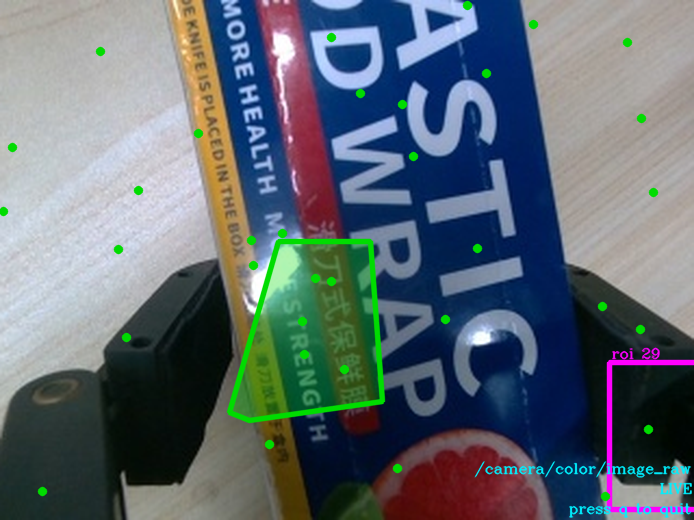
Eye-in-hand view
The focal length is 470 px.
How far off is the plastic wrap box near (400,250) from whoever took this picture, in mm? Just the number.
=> 58
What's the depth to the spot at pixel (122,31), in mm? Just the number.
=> 105
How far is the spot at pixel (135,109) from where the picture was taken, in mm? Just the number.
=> 107
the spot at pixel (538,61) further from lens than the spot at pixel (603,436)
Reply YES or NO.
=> YES
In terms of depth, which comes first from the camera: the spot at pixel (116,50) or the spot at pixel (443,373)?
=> spot at pixel (443,373)
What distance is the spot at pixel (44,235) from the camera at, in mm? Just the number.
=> 104
